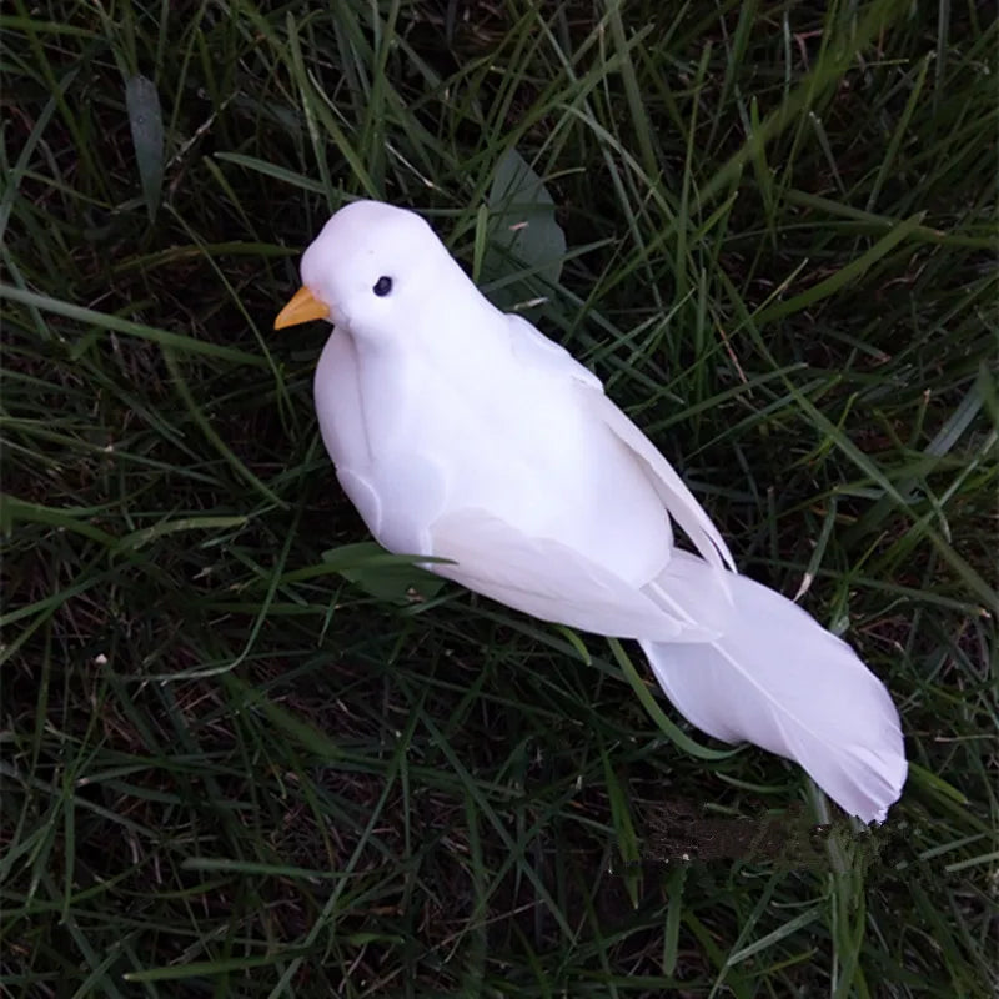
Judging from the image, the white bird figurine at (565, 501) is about 175 mm long.
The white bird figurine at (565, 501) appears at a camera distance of 376 mm.
